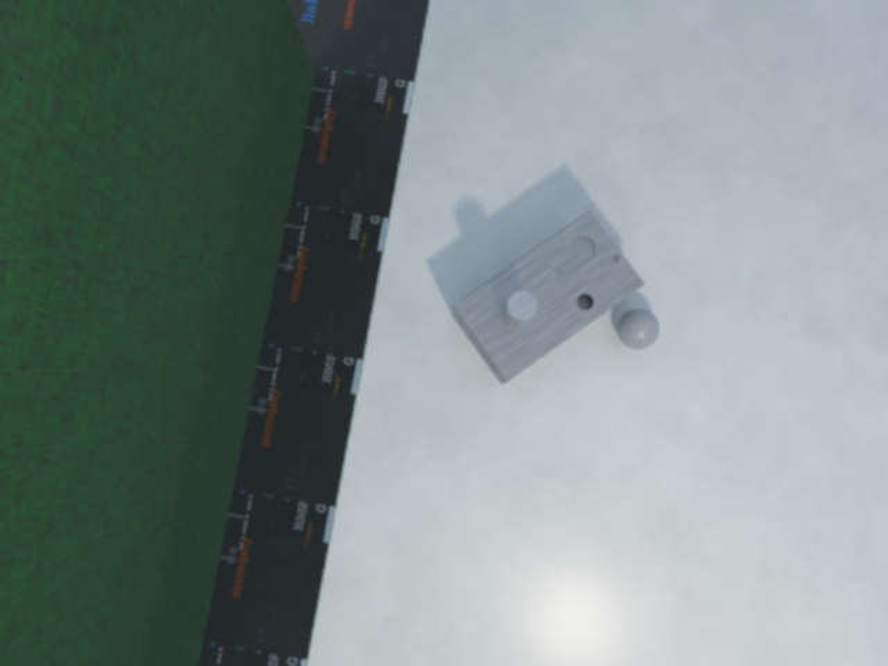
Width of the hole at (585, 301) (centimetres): 1.6
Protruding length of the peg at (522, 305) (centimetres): 5.9
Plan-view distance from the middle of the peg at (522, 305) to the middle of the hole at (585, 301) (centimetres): 6.8
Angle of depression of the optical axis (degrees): 84
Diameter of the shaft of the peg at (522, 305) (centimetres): 2.6
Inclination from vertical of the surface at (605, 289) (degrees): 90
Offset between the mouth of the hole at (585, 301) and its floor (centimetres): 2.3
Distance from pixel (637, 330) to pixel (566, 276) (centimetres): 9.4
